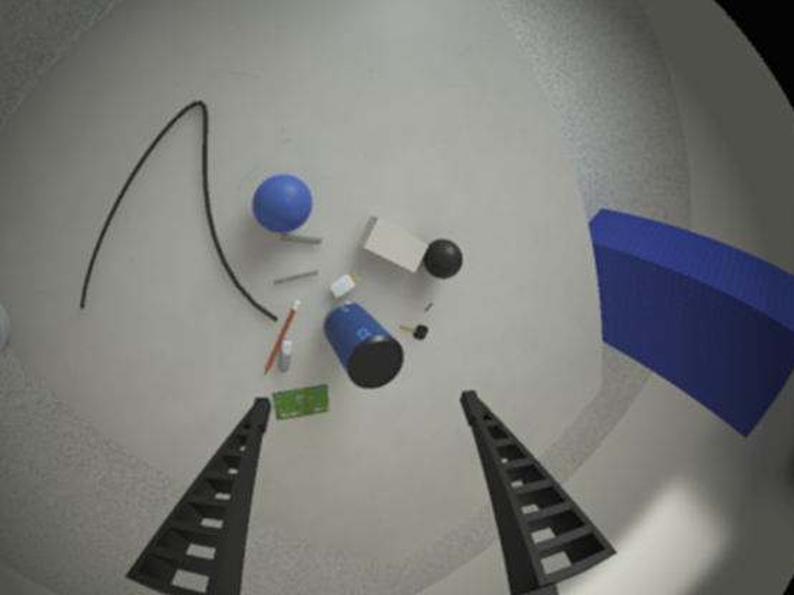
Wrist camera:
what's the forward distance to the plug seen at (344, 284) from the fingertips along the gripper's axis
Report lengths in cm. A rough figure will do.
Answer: 26
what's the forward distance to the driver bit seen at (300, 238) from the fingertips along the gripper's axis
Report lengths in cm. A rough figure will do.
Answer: 25
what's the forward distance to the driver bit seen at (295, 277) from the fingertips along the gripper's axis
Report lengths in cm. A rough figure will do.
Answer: 25
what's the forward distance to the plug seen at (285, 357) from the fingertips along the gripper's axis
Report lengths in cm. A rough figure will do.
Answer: 22
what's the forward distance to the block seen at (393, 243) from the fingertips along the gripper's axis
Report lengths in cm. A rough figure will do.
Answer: 27
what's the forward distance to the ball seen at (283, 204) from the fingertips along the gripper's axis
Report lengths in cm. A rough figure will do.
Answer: 20
